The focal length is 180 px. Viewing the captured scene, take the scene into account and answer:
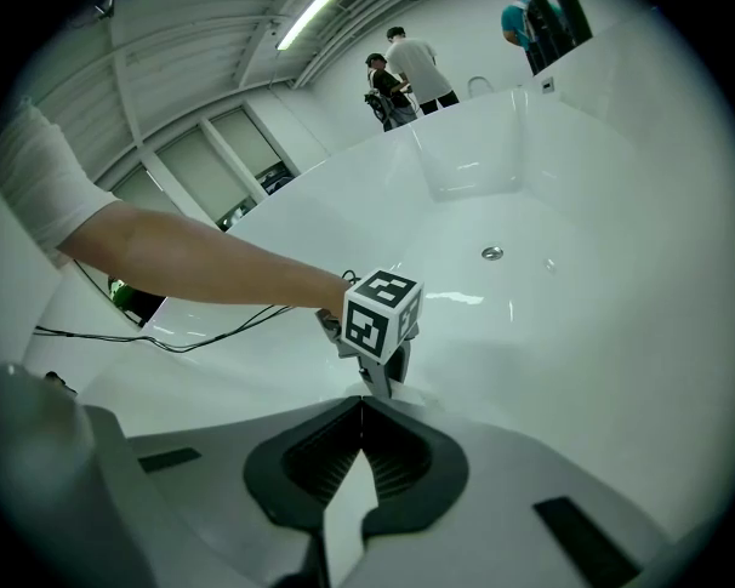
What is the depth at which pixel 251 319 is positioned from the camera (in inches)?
16.77

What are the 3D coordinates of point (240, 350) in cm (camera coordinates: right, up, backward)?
(-32.6, -14.3, -40.3)

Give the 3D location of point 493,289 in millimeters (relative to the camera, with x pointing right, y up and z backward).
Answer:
(330, 16, -430)

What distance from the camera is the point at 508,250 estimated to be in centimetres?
48.4

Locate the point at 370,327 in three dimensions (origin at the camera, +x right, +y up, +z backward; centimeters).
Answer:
(0.3, -3.5, -18.8)

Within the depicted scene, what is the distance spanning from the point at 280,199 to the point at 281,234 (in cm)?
10.5

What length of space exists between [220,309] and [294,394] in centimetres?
29.7

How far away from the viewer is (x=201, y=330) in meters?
0.349

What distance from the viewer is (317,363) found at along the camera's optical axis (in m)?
0.509

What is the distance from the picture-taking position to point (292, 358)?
0.485 metres

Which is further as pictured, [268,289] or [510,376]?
[510,376]

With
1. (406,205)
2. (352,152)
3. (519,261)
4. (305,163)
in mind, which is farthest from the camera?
(305,163)

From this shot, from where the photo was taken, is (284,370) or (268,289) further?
(284,370)

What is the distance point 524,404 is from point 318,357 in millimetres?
513

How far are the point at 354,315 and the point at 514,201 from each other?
2.857ft

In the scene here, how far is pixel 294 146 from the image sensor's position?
2616 mm

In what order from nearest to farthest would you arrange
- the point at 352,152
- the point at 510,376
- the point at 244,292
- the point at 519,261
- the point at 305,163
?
the point at 244,292 → the point at 510,376 → the point at 519,261 → the point at 352,152 → the point at 305,163

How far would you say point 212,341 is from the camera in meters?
0.363

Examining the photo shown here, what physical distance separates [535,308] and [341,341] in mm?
431

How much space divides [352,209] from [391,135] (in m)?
0.557

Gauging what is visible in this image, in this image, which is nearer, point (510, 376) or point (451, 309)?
point (510, 376)

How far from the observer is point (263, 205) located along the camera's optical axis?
438mm

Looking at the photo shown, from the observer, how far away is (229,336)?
15.39 inches
